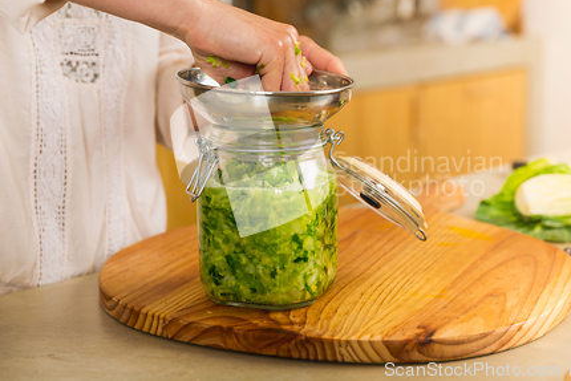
Teleop here, how wide is the glass jar so I can set the jaws in centimetres? Digits only.
=> 10.5
What depth does the camera see the wooden cutting board at (363, 296) at in centimetres? Digits only.
=> 76.5
What's the end-to-end length of the metal funnel in centimetres? Digits only.
=> 11.9
